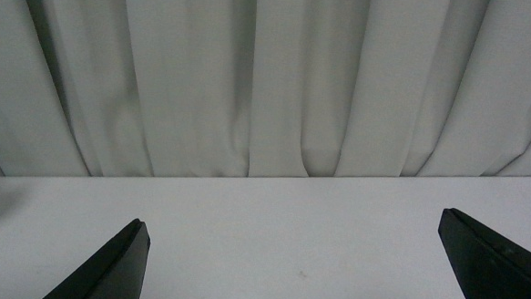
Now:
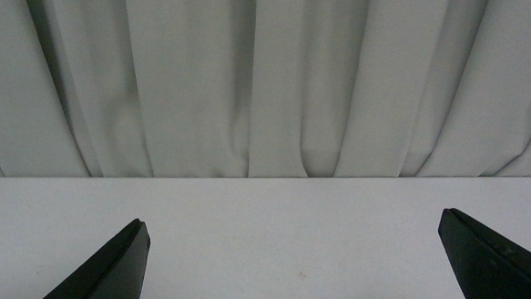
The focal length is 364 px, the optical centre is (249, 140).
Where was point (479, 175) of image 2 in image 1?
[480, 175]
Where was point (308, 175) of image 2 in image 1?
[308, 174]
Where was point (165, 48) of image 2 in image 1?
[165, 47]
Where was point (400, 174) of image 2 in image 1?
[401, 174]
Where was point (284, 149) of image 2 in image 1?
[285, 148]
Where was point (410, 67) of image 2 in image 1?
[411, 66]
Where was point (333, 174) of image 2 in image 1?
[334, 174]
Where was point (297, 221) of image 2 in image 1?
[297, 221]
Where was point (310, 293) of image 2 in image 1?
[310, 293]
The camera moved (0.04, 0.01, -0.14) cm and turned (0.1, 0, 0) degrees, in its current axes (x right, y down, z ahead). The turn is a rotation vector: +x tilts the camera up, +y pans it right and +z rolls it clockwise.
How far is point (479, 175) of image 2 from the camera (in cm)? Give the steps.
Match in image 1: (480, 175)
Lens distortion: small
Corrected for the turn = (480, 175) rotated by (-0.1, 0, 0) degrees = (480, 176)
Shift in x = 480 - 479 = 1 px, too small to triangulate
Estimated depth ≈ 53.5 cm
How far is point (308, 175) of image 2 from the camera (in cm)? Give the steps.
Match in image 1: (308, 174)
Lens distortion: small
Corrected for the turn = (308, 174) rotated by (-0.1, 0, 0) degrees = (308, 175)
Shift in x = 308 - 308 = 0 px, too small to triangulate
Estimated depth ≈ 54.2 cm
